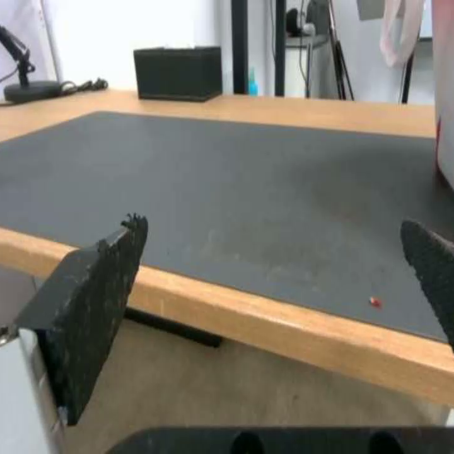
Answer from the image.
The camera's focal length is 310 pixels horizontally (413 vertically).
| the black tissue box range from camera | 79.0 cm |
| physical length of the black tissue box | 22.8 cm |
